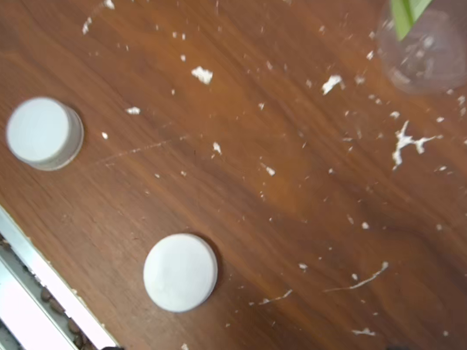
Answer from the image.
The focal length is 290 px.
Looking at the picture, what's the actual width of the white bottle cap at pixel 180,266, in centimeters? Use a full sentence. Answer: To grasp the white bottle cap at pixel 180,266, the gripper must open about 4.2 cm.
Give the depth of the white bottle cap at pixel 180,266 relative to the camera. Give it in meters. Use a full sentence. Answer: The z-distance from the camera to the white bottle cap at pixel 180,266 is 0.170 m.
